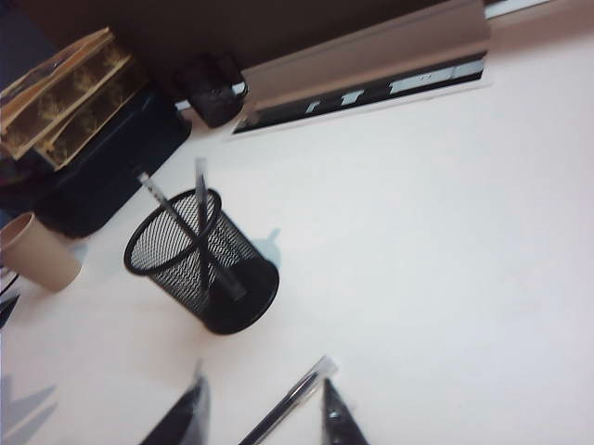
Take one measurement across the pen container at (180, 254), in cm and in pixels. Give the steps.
True size ≈ 12.9 cm
Edge pixels: (149, 214), (270, 303)
Size in pixels = √((270 - 149)² + (303 - 214)²) = 150 px
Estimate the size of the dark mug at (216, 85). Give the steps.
True size ≈ 9.9 cm
Edge pixels: (190, 104), (238, 70)
Size in pixels = √((238 - 190)² + (104 - 70)²) = 59 px
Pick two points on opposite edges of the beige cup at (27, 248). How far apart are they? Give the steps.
True size ≈ 11.1 cm
Edge pixels: (5, 225), (63, 287)
Size in pixels = √((63 - 5)² + (287 - 225)²) = 85 px
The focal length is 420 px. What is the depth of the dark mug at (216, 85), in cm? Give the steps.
Depth = focal length · true size / size in pixels = 420 · 9.9 / 59 = 70.5 cm
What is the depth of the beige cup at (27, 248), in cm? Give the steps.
Depth = focal length · true size / size in pixels = 420 · 11.1 / 85 = 54.8 cm
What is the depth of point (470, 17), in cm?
48.8
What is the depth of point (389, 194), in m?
0.389
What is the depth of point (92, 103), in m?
0.687
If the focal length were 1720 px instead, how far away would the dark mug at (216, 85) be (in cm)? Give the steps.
Depth = focal length · true size / size in pixels = 1720 · 9.9 / 59 = 288.6 cm
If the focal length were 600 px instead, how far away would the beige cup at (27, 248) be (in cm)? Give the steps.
Depth = focal length · true size / size in pixels = 600 · 11.1 / 85 = 78.4 cm
